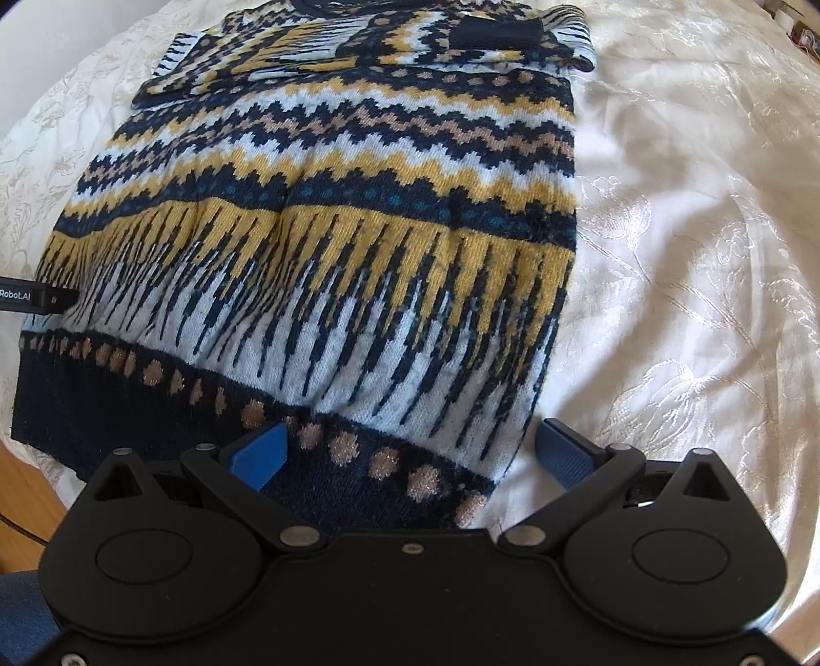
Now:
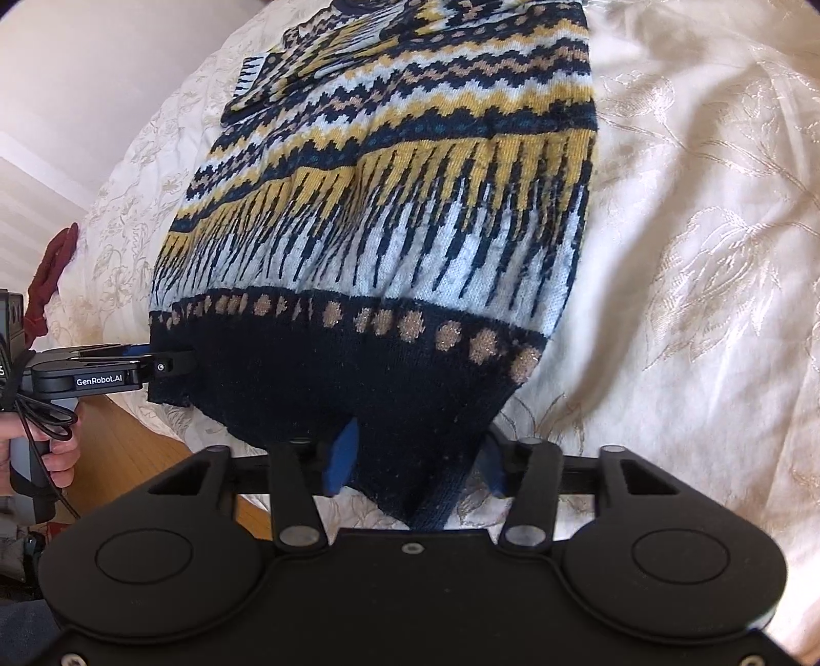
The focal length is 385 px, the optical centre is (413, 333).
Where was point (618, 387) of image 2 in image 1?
hidden
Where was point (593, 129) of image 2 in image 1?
[573, 250]
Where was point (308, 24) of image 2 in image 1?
[255, 12]
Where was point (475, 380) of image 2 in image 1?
[413, 519]
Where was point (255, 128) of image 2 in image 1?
[167, 122]
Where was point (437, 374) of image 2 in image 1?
[371, 504]
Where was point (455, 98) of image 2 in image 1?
[418, 164]
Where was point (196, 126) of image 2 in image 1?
[106, 98]
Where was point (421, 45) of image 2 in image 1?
[380, 77]
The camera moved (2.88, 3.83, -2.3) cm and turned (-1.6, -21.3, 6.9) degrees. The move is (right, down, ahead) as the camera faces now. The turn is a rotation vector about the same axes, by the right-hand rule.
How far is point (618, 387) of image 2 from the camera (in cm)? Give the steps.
In image 1: hidden, so can't triangulate
Depth by eye ≈ 11.7 cm
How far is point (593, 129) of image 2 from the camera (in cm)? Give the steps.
In image 1: (573, 250)
Lens distortion: too large to triangulate
Depth by eye ≈ 12.8 cm
